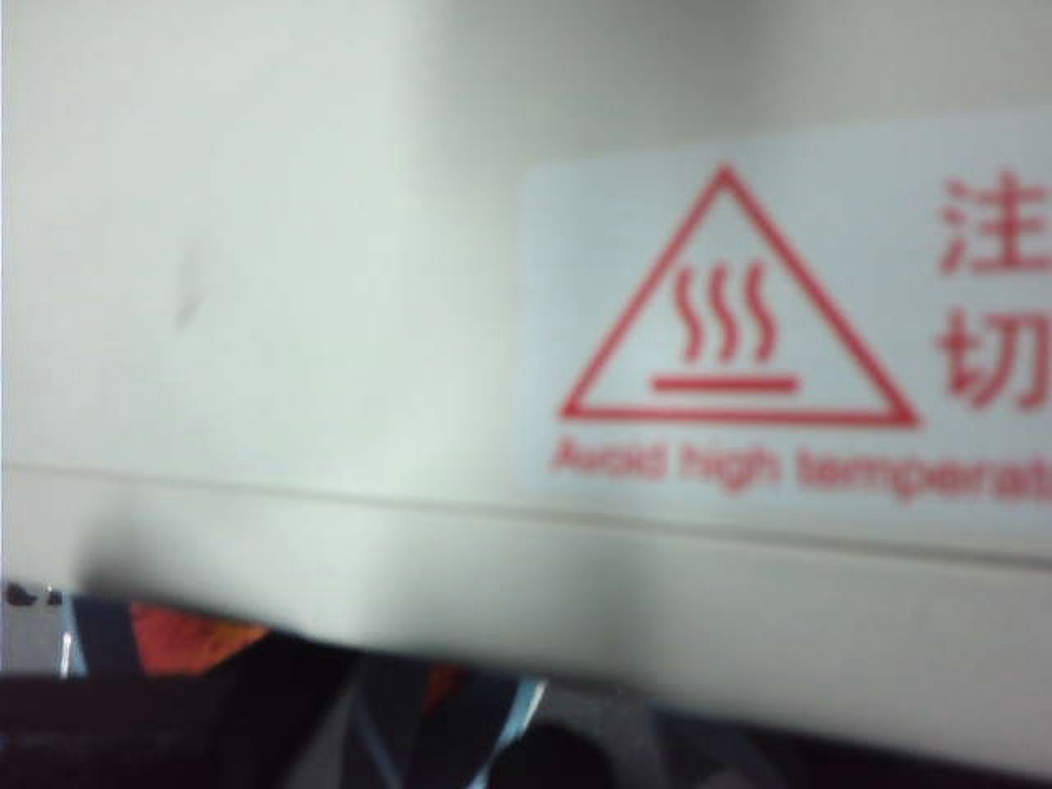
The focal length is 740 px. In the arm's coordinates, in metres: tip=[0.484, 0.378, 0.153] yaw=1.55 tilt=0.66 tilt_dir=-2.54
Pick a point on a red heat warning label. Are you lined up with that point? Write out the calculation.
Red heat warning label: at (775, 314)
Where the gripper would land if it went straight down: (538, 535)
Offset right in the image ≈ 0.050 m
Offset up in the image ≈ 0.020 m
Image right, in the arm's axes = (cos(yaw), sin(yaw)) = (cos(1.55), sin(1.55)) = (0.021, 1.000)
Image up, in the arm's axes = (-sin(yaw), cos(yaw)) = (-1.000, 0.021)
Move = offset right * image right + offset up * image up = 0.050 * (0.021, 1.000) + 0.020 * (-1.000, 0.021) = (-0.019, 0.050) m
Target = tip + move = (0.484, 0.378) + (-0.019, 0.050) = (0.465, 0.428) m
Distance to move = sqrt((-0.019)^2 + 0.050^2) = 0.053 m
Lined up (within 0.02 m)? 0.053 >= 0.02, so no
